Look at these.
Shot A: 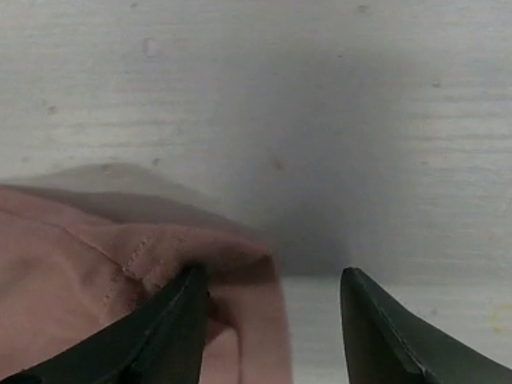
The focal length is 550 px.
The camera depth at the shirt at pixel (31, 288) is 6.5 in.
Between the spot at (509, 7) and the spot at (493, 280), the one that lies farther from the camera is the spot at (493, 280).
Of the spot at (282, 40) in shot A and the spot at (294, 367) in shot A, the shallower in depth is the spot at (282, 40) in shot A.
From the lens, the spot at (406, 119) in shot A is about 5.1 in away.
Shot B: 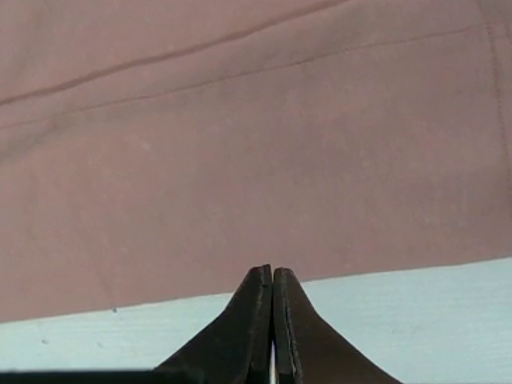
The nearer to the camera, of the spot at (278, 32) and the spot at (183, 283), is the spot at (278, 32).
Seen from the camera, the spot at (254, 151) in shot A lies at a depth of 5.4 in.
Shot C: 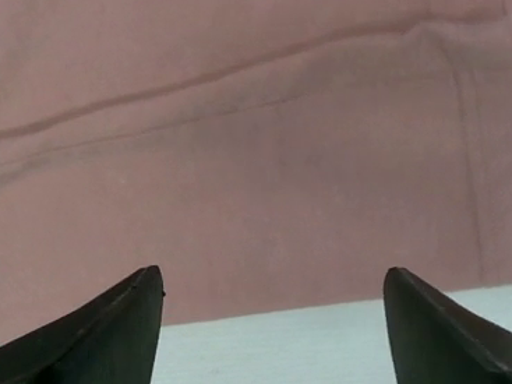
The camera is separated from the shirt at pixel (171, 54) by 8.9 in.
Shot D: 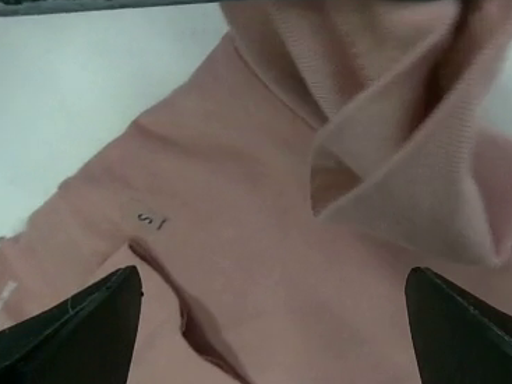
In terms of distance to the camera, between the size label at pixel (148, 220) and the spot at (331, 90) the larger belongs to the size label at pixel (148, 220).
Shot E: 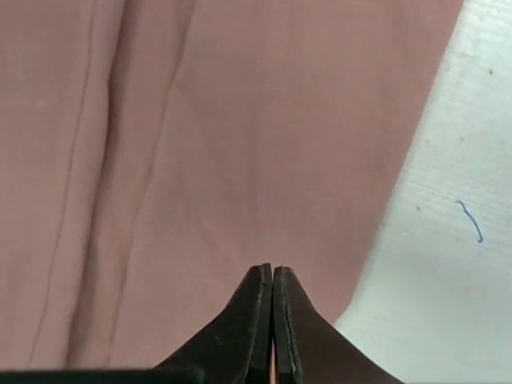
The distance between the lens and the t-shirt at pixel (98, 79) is 9.4 in.
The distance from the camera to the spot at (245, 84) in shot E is 9.3 in.
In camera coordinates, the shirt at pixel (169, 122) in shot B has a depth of 9.6 in.
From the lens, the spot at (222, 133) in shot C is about 9.3 in away.
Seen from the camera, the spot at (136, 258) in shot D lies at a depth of 10.5 in.
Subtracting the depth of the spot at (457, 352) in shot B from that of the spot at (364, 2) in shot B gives -1.8 in.
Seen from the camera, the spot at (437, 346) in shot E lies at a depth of 10.6 in.
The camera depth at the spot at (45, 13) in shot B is 9.3 in.
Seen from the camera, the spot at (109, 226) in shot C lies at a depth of 10.3 in.
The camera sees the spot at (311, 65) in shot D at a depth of 4.0 in.
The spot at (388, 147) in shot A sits 5.3 in from the camera.
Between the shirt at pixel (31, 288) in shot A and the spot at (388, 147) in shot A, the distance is 4.4 in.
